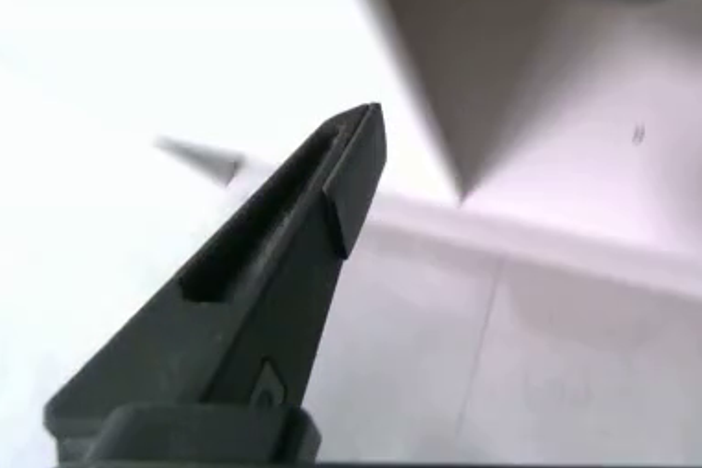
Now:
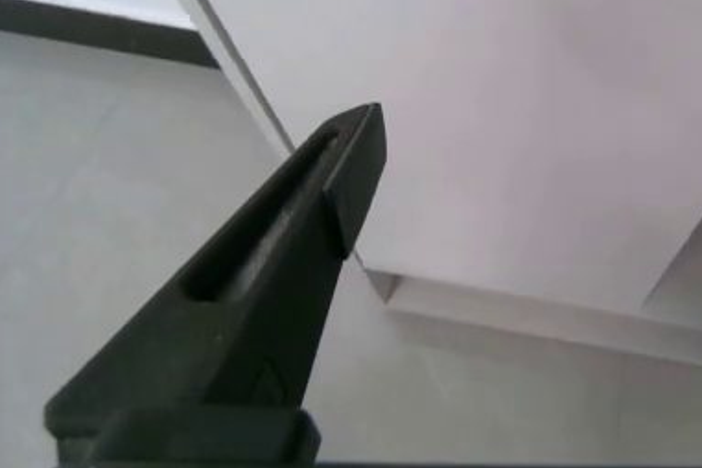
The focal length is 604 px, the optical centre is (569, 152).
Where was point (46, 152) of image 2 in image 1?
out of view
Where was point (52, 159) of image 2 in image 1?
out of view
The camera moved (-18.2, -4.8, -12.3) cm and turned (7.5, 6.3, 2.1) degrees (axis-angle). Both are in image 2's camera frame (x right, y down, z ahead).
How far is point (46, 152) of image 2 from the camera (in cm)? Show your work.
Match in image 1: out of view, so can't triangulate
Estimated depth ≈ 73.5 cm
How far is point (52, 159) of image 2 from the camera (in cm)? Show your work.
Match in image 1: out of view, so can't triangulate
Estimated depth ≈ 73.5 cm
